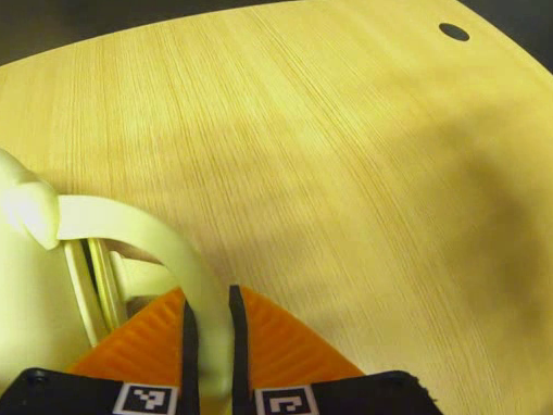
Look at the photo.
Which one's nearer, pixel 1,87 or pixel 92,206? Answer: pixel 92,206
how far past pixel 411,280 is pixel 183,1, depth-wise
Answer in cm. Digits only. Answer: 10.0
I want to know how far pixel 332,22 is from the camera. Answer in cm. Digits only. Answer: 38.6
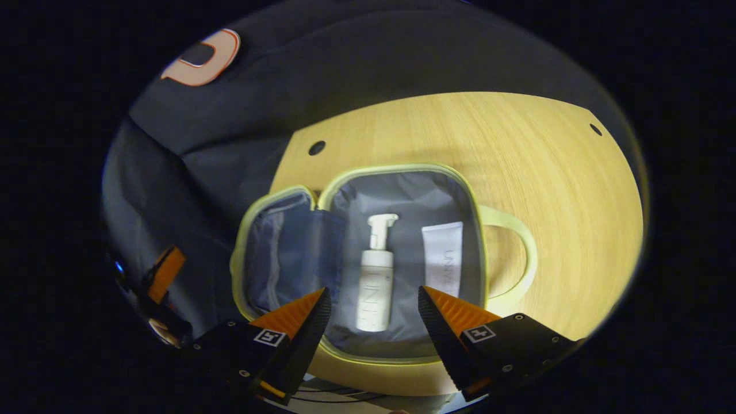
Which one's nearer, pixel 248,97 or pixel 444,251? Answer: pixel 444,251
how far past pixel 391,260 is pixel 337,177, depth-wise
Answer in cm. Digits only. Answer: 4.1
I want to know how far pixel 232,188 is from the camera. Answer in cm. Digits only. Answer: 56.9
